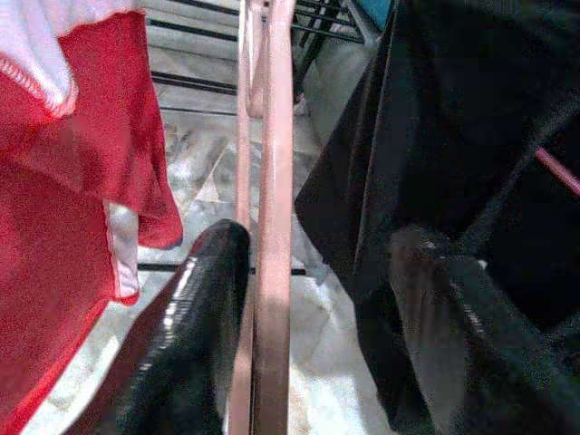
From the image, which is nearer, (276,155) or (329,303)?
(276,155)

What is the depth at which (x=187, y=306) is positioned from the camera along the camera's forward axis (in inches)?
2.63

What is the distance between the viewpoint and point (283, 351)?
0.270 feet

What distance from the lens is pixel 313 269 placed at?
38.12 inches

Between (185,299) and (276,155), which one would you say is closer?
(185,299)

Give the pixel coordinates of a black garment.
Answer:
(434, 136)

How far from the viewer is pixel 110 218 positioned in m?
0.33

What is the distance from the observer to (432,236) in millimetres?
86

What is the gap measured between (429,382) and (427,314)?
15mm

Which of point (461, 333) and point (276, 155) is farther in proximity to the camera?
point (276, 155)

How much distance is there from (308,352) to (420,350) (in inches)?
31.45

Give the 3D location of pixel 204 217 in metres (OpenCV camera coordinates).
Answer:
(-0.227, 0.012, 0.968)

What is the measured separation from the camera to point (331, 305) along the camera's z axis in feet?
3.01

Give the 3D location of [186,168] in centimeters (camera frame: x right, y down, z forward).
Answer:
(-30.2, -13.2, 106.5)

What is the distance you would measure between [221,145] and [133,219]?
84.7cm

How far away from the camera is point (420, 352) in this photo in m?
0.08

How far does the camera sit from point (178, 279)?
7.5 cm
